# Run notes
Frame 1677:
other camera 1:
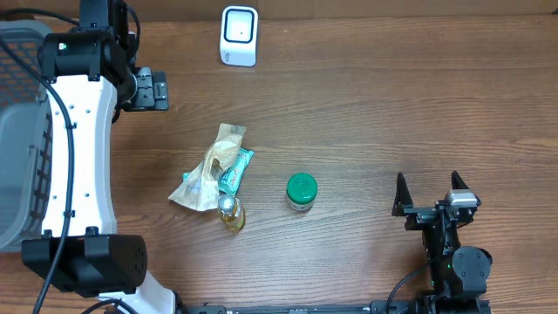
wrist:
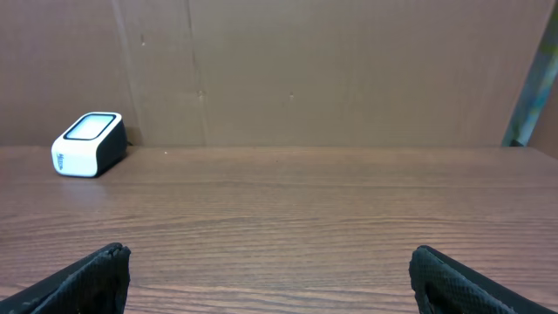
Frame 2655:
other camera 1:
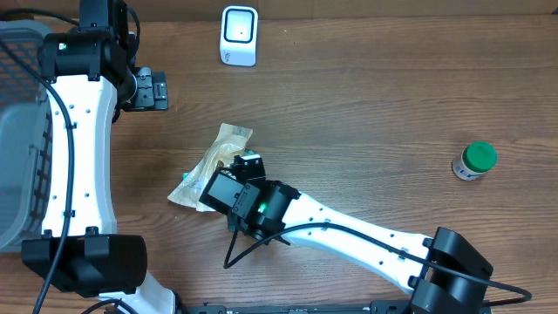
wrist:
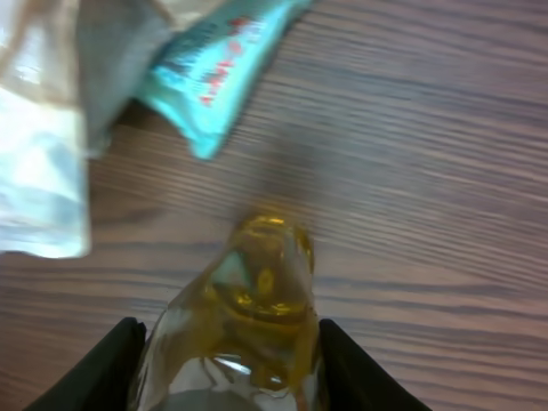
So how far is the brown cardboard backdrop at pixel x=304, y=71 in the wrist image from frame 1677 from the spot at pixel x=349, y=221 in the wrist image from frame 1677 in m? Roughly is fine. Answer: About 0.32 m
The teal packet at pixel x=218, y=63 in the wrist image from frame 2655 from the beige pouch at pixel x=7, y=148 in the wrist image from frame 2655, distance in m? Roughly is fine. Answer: About 0.10 m
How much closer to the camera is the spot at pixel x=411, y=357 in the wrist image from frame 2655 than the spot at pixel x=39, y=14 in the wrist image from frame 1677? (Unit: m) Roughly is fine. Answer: 0.33 m
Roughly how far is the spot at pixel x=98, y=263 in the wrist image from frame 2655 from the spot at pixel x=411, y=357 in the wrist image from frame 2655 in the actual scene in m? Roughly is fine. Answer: About 0.18 m
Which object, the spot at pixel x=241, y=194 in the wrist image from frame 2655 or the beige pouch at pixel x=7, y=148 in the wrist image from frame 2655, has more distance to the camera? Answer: The spot at pixel x=241, y=194 in the wrist image from frame 2655
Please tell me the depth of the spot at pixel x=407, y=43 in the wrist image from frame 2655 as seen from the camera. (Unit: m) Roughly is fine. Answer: About 0.19 m
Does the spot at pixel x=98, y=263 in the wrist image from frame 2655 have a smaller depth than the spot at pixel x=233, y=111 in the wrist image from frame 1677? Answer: Yes
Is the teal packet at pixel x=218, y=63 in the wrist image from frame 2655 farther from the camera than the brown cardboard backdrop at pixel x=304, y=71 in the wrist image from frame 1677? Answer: No
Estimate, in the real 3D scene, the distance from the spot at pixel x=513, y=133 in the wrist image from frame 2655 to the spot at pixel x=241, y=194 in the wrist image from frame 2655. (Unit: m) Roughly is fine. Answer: About 0.14 m
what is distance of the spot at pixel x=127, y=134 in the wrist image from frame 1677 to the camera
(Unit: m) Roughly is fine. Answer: About 0.64 m
